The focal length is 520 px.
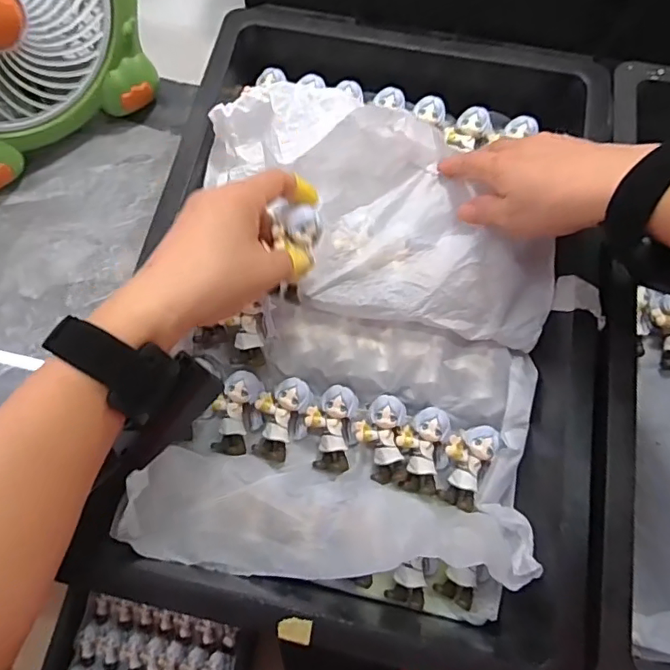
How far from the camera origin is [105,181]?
0.48 m

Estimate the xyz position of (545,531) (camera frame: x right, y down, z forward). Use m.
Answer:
(0.131, 0.124, 0.334)

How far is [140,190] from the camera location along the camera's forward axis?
481mm

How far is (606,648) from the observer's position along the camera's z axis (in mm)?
287

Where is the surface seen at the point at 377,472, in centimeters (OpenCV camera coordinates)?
(3.1, 10.4, 39.1)

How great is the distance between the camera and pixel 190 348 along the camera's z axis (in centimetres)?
39.7

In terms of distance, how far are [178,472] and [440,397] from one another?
8.04 inches

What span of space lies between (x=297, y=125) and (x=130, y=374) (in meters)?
0.24

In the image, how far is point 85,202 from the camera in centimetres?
47.0

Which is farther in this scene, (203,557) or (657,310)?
(657,310)

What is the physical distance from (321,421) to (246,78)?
30.6cm

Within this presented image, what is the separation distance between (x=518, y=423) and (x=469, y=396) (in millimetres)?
41

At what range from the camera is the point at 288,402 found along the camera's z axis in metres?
0.39

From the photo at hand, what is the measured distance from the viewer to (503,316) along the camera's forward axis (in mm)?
399

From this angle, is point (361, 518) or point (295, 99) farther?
point (295, 99)

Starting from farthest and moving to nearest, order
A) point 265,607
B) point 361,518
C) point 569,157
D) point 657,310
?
point 657,310 → point 361,518 → point 569,157 → point 265,607

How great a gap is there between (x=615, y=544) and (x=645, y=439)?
134 millimetres

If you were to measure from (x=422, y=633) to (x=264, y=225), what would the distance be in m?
0.30

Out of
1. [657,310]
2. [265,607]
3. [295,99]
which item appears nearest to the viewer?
[265,607]

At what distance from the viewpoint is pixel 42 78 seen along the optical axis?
0.43m

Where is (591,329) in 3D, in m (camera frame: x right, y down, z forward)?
(0.168, -0.003, 0.357)

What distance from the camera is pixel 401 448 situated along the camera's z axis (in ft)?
1.27

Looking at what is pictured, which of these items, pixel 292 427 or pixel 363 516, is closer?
pixel 363 516
